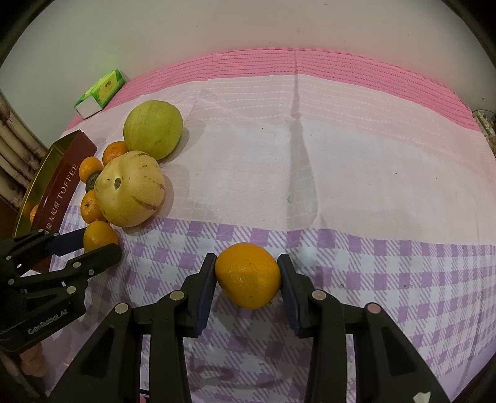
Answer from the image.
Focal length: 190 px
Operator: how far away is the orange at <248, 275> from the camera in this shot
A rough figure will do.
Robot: The camera is 0.09 metres from the orange at <248, 275>.
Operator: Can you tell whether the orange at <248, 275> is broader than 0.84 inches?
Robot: yep
